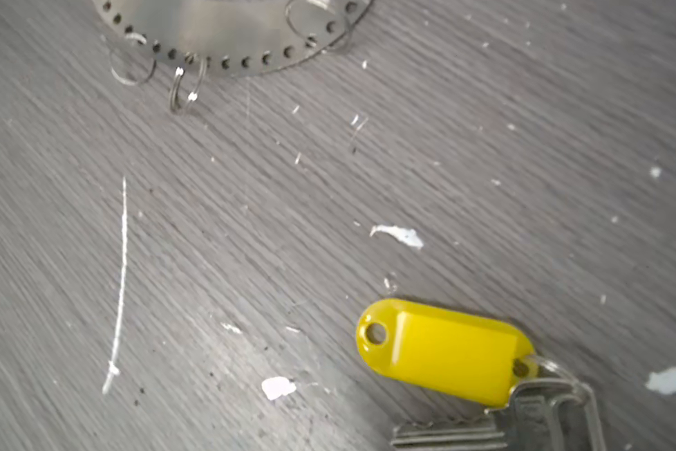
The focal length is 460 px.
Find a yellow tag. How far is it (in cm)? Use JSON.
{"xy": [451, 352], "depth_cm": 12.7}
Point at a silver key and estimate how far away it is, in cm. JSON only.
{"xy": [525, 429], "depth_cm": 12.5}
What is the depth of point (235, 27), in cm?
17.2
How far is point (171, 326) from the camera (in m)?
0.17
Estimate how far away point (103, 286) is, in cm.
18.5
